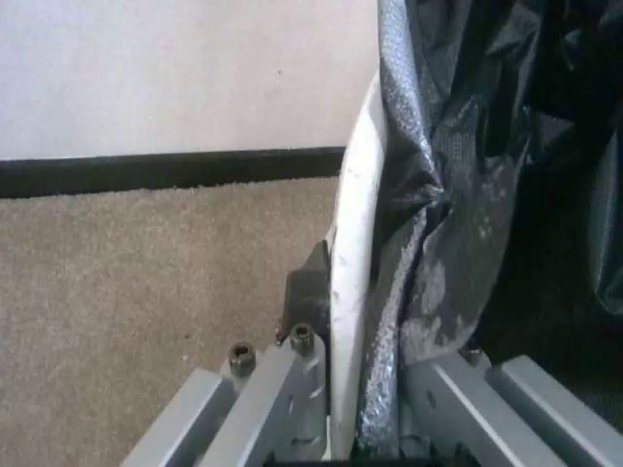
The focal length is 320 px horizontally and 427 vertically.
The surface at <238, 218> has a depth from the camera of 0.535 m.
The estimated depth of the surface at <42, 281> from the camera is 0.428 m.
Out of the surface at <267, 32> and the surface at <173, 146>, the one further from the camera is the surface at <173, 146>.
In the real scene, the surface at <181, 34> and the surface at <42, 281> are separated by 0.316 m, point to point.
From where the picture was taken, the surface at <181, 34> is about 0.389 m away.
